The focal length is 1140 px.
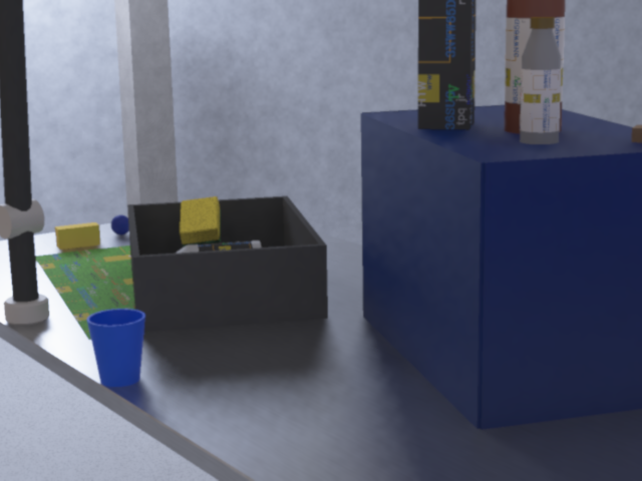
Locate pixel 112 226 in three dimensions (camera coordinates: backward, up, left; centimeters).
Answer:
(-238.1, 2.8, 43.5)

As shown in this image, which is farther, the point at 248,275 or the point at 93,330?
the point at 248,275

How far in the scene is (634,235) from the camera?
136.6 cm

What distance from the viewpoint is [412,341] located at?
62.40 inches

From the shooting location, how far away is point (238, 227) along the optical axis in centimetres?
215.1

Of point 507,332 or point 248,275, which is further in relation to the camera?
point 248,275

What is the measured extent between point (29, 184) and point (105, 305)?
0.826 ft

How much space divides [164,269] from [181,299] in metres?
0.055

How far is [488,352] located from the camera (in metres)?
1.350

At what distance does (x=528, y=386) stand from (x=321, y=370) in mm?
324

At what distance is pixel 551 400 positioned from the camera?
1.388 metres

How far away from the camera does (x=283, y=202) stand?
2151mm

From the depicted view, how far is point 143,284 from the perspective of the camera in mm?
1743

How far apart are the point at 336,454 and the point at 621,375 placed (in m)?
0.374

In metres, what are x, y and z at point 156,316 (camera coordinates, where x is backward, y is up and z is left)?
(-1.759, -0.117, 0.253)

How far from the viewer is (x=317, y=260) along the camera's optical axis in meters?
1.785

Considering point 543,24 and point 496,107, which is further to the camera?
point 496,107
